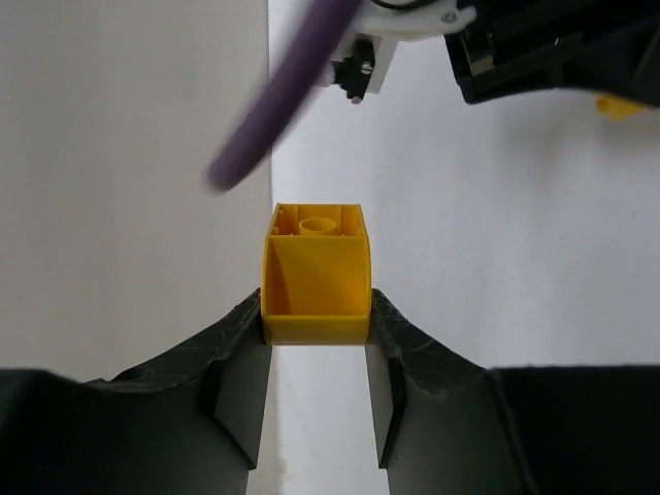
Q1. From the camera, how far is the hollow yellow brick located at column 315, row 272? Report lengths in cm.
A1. 12.6 centimetres.

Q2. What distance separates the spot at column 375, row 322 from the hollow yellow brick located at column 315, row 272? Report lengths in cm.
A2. 2.7 centimetres.

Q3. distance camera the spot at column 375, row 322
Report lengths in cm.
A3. 11.0 centimetres.

